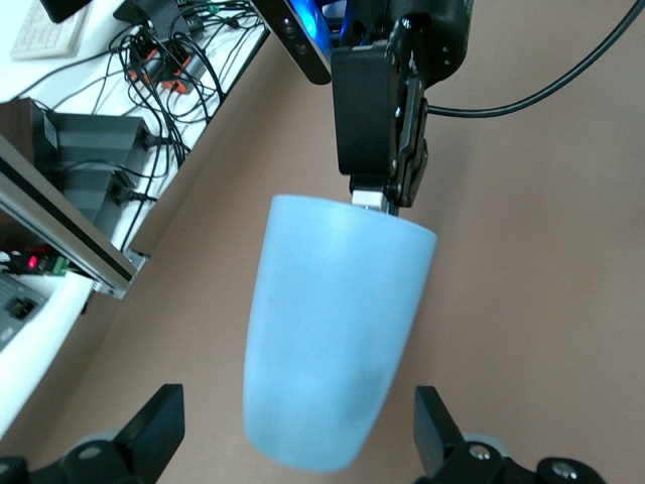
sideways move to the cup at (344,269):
right by 0.8 in
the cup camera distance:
8.1 in
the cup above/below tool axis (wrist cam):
up by 1.8 in
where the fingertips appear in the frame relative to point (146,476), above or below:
above
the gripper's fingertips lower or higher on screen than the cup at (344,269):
lower
